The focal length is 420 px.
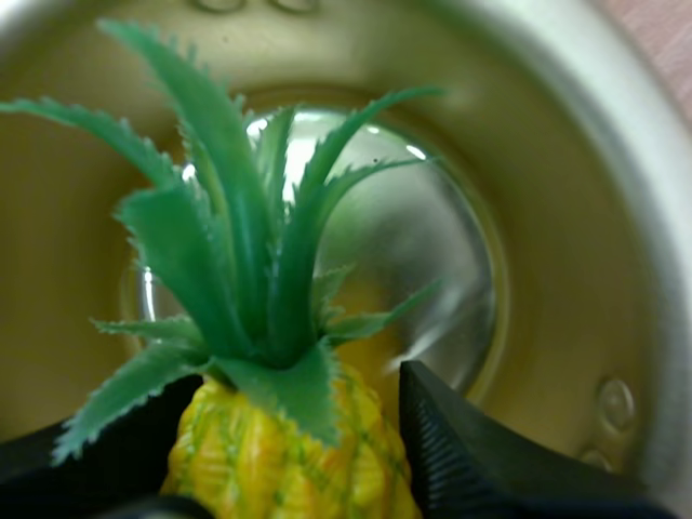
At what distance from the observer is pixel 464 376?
14.3 cm

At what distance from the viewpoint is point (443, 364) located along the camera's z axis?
0.143 meters

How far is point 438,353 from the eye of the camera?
0.471 feet

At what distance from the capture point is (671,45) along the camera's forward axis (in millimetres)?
120
